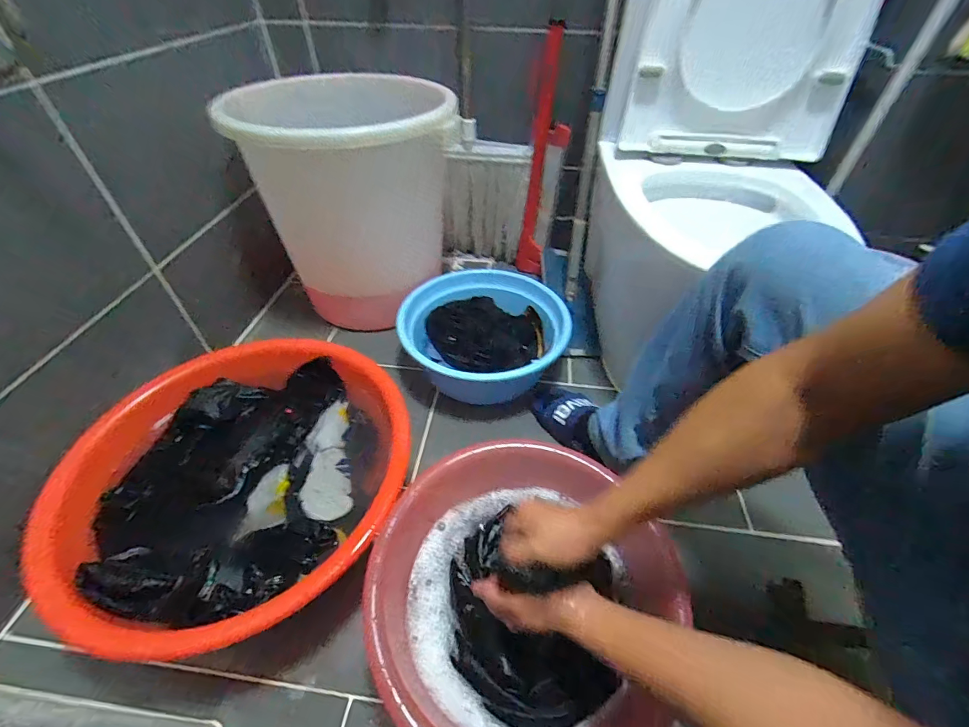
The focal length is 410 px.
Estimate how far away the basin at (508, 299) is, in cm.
91.8
